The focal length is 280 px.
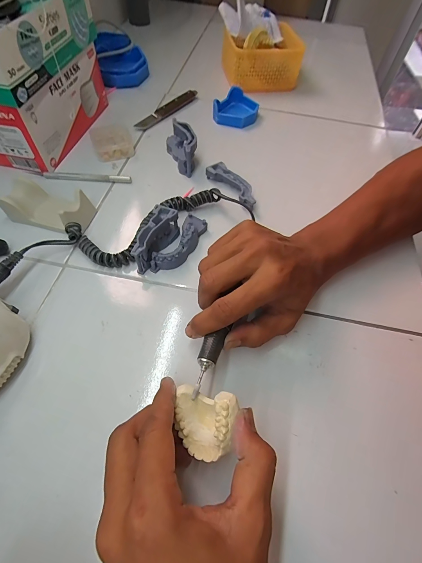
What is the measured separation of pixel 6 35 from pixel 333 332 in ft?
1.426

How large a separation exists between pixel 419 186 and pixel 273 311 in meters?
0.217

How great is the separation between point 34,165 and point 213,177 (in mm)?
239

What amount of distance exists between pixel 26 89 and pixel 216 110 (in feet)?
0.874

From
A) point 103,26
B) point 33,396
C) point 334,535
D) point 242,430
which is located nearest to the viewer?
point 242,430

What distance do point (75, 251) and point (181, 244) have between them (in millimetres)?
121

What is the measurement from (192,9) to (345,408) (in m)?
1.002

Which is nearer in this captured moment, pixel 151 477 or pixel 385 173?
pixel 151 477

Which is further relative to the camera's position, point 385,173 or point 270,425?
point 385,173

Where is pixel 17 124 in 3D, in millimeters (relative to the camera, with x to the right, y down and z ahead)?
(-223, -179, 337)

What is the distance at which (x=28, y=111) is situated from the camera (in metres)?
0.337

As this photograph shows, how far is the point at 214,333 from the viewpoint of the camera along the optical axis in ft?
0.769

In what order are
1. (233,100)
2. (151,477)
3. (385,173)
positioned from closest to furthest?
(151,477)
(385,173)
(233,100)

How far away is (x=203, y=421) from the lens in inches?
8.39

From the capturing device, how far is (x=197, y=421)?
0.212 metres

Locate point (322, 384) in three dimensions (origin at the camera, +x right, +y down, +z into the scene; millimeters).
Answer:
(103, 96, 251)

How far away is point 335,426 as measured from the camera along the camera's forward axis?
23.2cm

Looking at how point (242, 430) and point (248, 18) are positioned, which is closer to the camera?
point (242, 430)

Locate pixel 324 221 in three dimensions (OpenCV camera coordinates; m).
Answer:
(0.124, -0.063, 0.307)

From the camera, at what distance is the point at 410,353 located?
0.893 feet

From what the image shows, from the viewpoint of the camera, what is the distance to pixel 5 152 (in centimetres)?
37.0

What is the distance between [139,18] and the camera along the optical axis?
2.220 ft

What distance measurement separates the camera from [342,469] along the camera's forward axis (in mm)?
216
